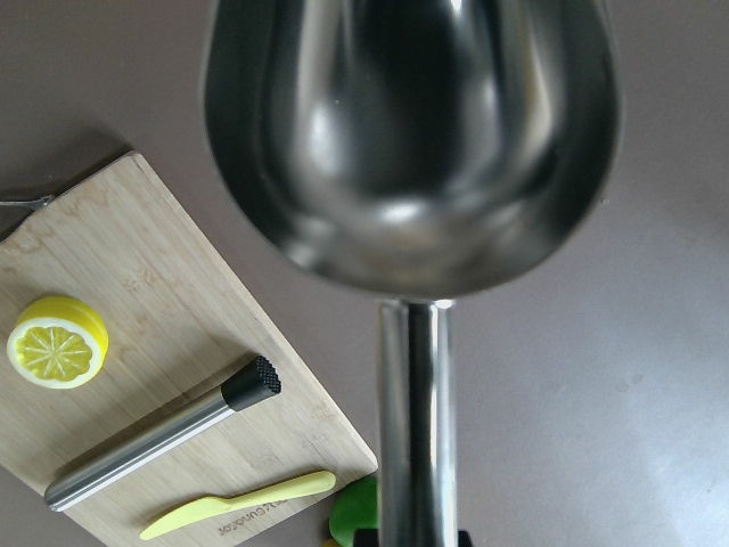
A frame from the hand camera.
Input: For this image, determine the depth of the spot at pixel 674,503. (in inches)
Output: Approximately 22.9 inches.
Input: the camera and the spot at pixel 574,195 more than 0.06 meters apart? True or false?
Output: true
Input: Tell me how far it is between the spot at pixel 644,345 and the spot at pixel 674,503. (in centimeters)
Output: Close to 23.3 centimeters.
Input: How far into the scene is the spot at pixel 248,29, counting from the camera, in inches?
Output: The depth is 3.7 inches.
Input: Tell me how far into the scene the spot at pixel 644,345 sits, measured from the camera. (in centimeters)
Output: Roughly 47.9 centimeters from the viewpoint.
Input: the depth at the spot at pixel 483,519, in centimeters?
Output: Close to 54.2 centimeters.
